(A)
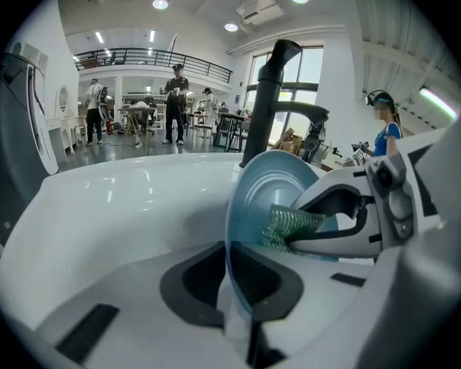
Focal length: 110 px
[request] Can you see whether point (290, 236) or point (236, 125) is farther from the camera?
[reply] Point (236, 125).
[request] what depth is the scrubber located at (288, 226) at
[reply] Approximately 111 mm.
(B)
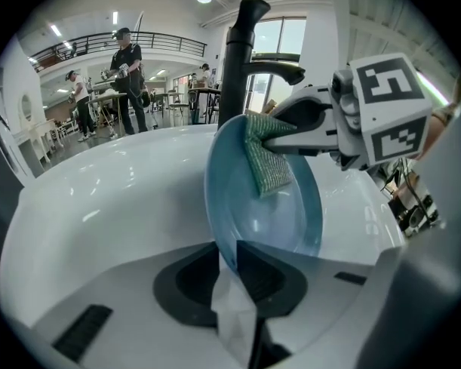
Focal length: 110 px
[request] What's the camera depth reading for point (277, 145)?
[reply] Approximately 142 mm.
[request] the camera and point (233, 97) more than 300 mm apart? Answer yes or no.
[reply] No.
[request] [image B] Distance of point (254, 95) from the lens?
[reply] Approximately 3532 mm.
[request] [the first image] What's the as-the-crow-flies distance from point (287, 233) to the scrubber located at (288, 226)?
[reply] Approximately 8 mm.
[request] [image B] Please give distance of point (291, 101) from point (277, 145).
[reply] Approximately 71 mm.
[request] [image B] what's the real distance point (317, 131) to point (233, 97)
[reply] Approximately 125 mm.
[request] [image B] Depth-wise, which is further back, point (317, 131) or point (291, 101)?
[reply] Point (291, 101).
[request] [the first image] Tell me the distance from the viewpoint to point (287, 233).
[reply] Approximately 112 mm.
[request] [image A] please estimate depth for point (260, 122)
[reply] Approximately 169 mm.
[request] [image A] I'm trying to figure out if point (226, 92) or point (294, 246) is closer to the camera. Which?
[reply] Point (294, 246).
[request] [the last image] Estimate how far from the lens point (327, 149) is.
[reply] Approximately 105 mm.
